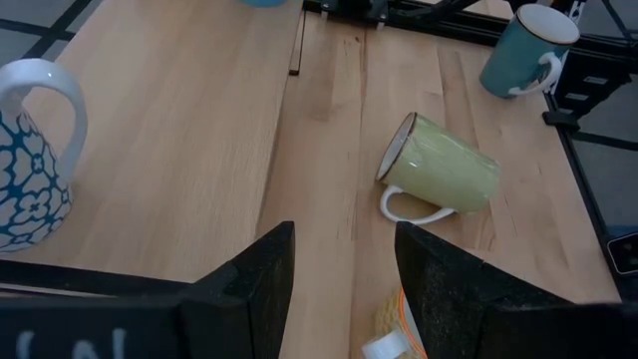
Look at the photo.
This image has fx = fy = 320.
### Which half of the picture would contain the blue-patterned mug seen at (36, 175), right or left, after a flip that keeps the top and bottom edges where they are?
right

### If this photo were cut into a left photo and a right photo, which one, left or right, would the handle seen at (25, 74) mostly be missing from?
right

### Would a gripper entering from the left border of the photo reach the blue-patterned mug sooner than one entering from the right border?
yes

